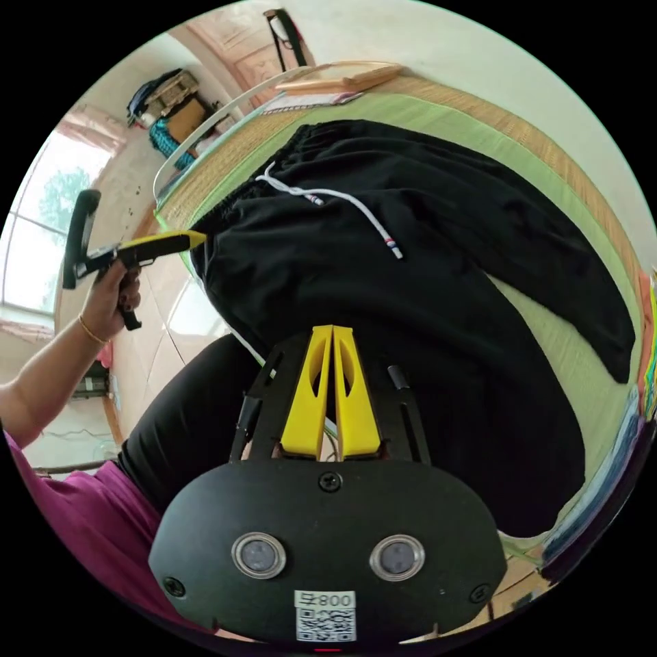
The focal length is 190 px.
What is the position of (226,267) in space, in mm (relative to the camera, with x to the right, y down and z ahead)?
(-169, -106, 271)

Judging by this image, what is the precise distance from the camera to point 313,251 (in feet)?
0.803

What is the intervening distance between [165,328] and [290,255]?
1534 mm

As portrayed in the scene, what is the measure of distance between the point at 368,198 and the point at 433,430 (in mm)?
313

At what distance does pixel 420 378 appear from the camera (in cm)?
19.8

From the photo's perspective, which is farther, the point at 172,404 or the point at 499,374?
the point at 172,404

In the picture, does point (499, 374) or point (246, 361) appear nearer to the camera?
point (499, 374)

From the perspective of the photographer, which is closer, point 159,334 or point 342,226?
point 342,226

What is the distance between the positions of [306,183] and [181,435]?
44.7 cm

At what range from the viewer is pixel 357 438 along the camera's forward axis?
62mm

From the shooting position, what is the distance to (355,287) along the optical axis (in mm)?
226

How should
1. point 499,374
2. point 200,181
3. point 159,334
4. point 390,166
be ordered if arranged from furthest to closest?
point 159,334 > point 200,181 > point 390,166 > point 499,374

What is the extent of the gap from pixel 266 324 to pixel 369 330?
0.134 metres

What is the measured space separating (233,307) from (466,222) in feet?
1.179

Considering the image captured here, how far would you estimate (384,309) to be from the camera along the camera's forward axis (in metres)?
0.217

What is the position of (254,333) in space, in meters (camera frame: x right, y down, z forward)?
(-0.106, -0.001, 0.251)

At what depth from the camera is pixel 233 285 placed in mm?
269

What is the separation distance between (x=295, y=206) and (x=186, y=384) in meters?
0.323

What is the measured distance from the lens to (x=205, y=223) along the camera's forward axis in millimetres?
280

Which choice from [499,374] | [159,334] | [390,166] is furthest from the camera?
[159,334]

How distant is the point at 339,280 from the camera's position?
0.234 metres

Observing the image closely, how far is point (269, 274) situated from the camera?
0.258 metres

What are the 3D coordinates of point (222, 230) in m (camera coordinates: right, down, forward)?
(-0.195, -0.184, 0.283)
